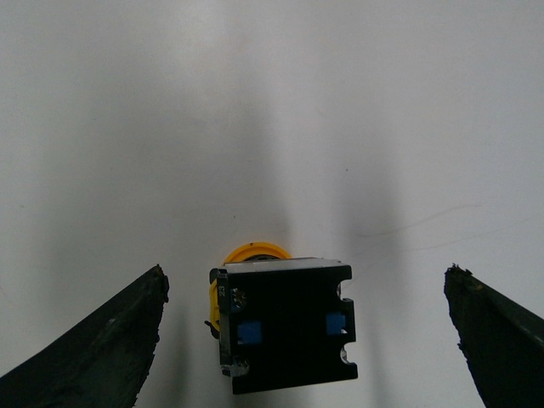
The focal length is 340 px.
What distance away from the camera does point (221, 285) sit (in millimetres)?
94

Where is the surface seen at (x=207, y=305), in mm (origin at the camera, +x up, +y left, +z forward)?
(-44, 29, 155)

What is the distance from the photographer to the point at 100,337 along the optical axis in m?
0.069

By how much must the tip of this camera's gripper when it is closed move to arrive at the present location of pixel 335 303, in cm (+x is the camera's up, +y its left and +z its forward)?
(-0.3, -0.8, -1.3)

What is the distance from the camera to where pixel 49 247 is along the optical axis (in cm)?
14.8

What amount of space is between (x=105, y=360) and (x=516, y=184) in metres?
0.212

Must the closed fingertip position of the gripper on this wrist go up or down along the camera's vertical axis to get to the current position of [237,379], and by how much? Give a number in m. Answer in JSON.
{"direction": "down", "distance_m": 0.021}

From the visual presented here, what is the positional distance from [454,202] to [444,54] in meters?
0.084

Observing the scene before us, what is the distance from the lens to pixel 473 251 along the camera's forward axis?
0.179m

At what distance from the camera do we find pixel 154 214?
15.6 cm

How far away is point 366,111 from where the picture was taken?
17.8 centimetres

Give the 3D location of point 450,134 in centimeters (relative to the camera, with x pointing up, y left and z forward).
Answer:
(4.1, -9.8, 18.4)

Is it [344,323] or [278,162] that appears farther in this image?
[278,162]

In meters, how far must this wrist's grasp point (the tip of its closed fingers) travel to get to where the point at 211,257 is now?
0.067

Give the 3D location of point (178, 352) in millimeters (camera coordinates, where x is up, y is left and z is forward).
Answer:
(-64, 42, 151)

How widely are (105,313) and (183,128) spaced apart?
0.106m

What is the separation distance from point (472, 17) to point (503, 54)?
28mm

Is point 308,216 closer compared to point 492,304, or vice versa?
point 492,304

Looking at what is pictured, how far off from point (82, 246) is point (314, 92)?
5.24 inches

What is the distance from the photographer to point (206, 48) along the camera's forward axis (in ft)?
0.551

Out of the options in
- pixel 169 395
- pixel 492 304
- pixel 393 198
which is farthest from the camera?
pixel 393 198

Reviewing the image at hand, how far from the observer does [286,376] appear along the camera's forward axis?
0.279 ft

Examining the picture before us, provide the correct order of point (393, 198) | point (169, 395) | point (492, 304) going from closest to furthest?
point (492, 304) → point (169, 395) → point (393, 198)

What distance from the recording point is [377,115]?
0.178 m

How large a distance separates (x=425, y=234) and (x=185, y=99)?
0.139 metres

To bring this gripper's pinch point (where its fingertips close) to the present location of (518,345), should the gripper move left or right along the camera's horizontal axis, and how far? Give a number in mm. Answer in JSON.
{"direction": "right", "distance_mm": 45}
